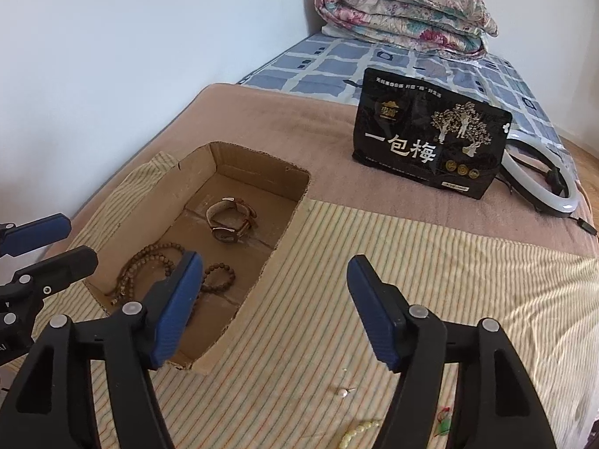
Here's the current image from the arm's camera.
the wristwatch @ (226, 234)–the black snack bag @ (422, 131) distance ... 302 mm.
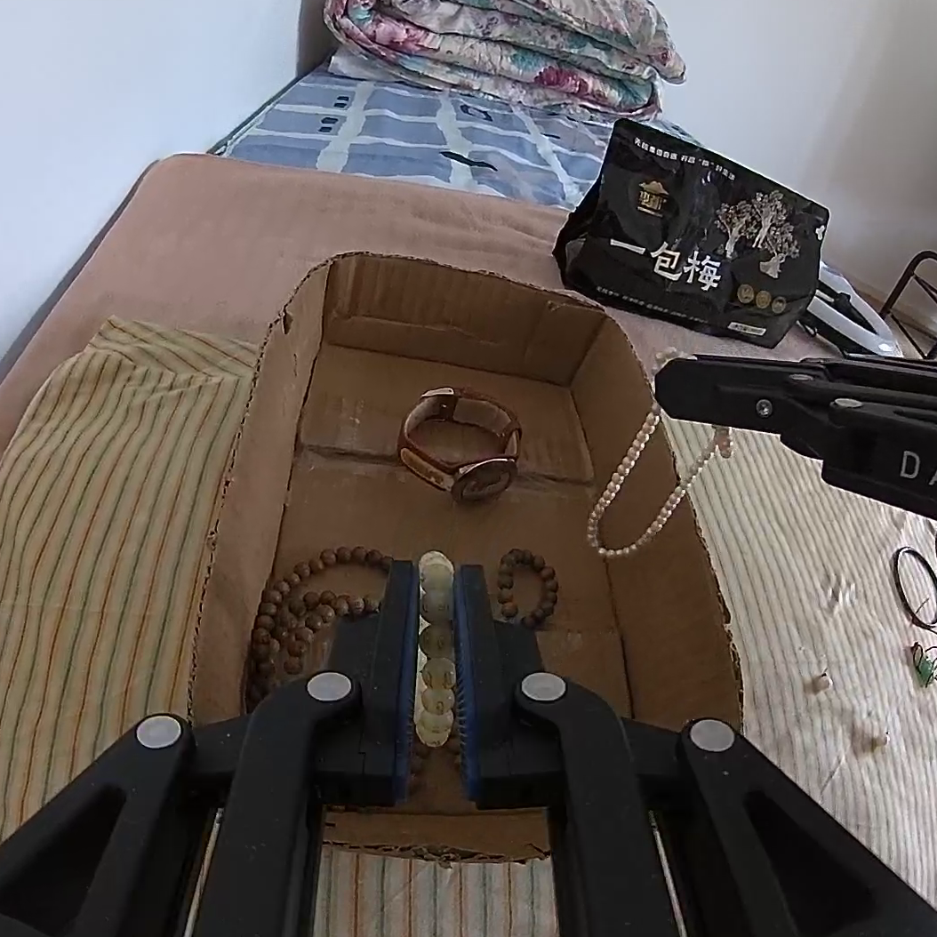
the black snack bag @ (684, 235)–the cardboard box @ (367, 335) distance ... 272 mm.
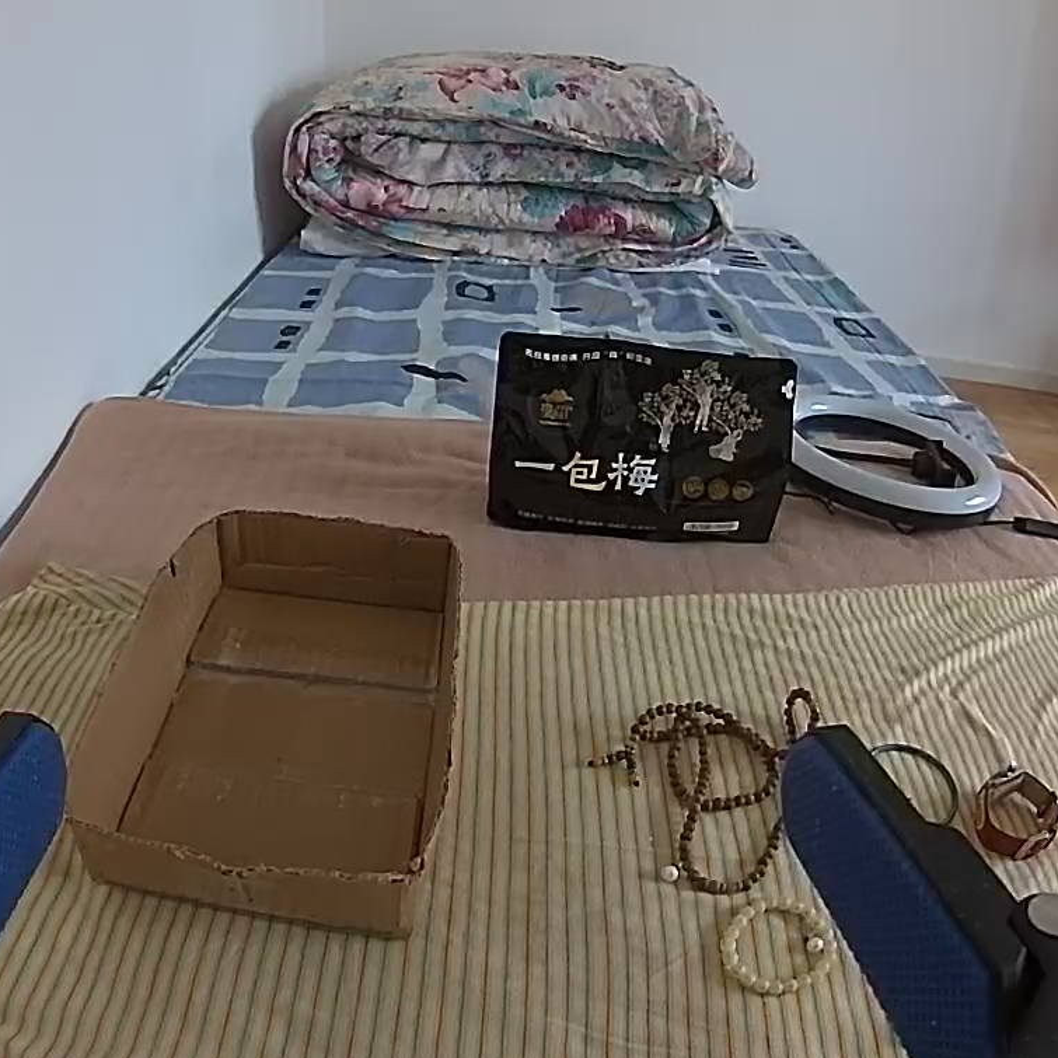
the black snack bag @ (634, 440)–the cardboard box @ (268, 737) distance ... 349 mm.
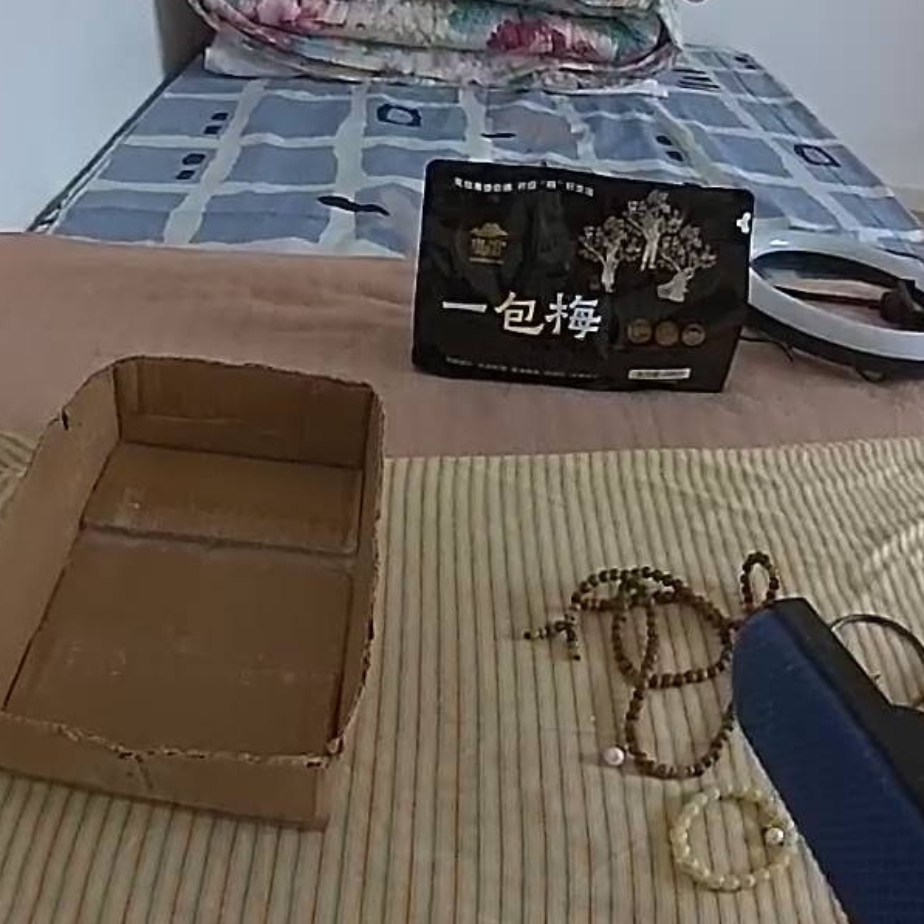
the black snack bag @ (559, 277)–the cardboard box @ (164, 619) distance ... 350 mm.
